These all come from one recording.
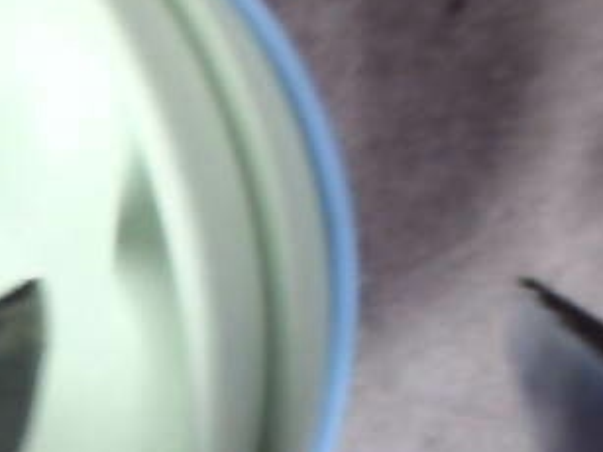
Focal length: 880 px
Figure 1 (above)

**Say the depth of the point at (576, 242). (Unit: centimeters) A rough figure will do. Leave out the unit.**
16

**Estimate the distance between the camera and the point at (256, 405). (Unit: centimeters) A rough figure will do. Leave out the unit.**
10

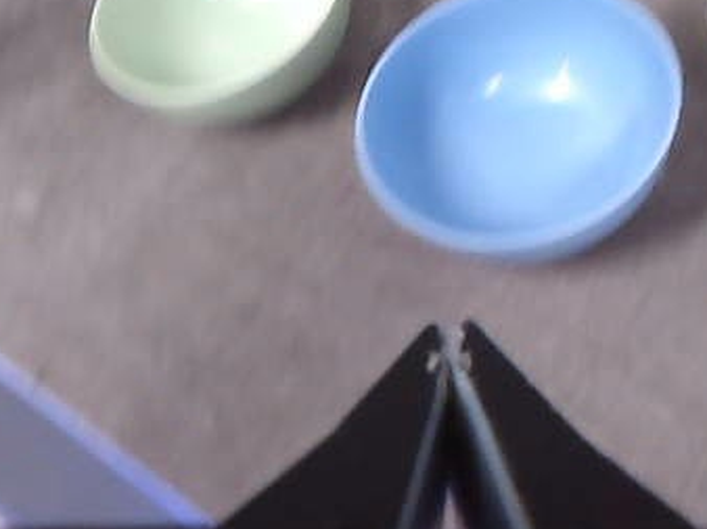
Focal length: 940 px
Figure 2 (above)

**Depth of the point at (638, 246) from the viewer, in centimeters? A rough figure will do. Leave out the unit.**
39

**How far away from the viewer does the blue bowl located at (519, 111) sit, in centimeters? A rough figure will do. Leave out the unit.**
43

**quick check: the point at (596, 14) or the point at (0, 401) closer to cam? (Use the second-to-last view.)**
point at (0, 401)

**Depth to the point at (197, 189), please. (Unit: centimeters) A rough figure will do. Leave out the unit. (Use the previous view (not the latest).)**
9

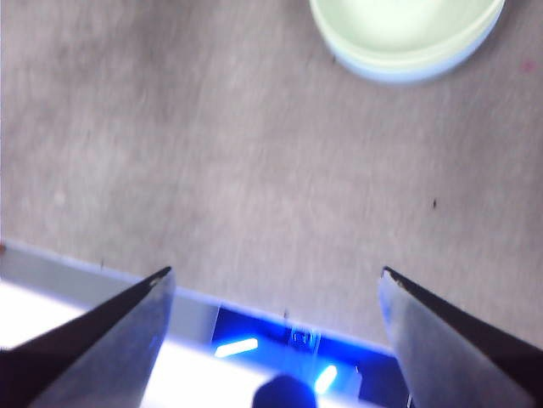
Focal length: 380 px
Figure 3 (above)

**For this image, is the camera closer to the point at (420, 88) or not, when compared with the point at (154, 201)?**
Yes.

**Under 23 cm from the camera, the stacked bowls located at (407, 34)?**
No.

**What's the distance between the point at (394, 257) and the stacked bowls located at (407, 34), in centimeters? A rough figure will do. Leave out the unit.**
19

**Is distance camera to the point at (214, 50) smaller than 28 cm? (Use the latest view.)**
No.

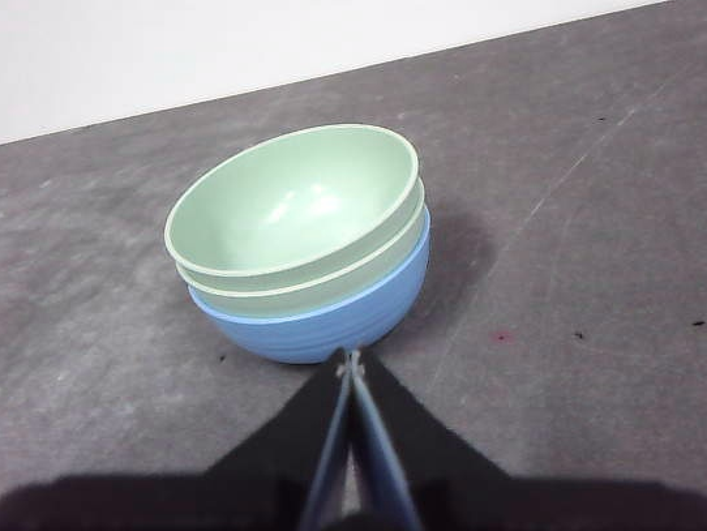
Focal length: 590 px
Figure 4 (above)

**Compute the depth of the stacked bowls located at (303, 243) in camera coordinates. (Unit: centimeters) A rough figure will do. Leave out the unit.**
40

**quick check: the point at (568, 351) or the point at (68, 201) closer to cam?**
point at (568, 351)

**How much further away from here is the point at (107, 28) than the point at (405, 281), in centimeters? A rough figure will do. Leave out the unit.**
47

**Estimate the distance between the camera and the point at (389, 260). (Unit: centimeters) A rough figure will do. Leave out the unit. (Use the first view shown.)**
17

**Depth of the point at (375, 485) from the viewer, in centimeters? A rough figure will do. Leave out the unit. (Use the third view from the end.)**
9

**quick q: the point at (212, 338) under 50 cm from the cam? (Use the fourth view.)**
Yes.

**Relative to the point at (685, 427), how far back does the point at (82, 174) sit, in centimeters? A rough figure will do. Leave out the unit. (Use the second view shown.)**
17

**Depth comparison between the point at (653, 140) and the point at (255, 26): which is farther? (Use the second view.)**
point at (255, 26)

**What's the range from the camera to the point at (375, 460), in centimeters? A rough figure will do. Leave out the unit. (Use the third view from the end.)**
9

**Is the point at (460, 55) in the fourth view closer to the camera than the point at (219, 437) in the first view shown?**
No.

